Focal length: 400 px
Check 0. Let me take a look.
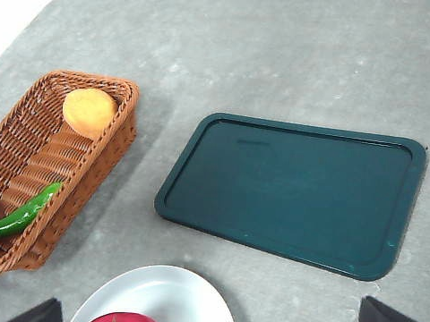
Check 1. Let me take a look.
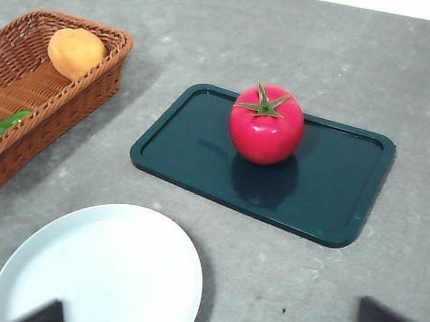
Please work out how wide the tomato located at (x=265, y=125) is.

approximately 0.075 m

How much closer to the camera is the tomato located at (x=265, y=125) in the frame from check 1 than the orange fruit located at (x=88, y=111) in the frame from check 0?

0.115 m

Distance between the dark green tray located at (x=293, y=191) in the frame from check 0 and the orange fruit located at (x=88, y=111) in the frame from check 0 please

approximately 0.276 m

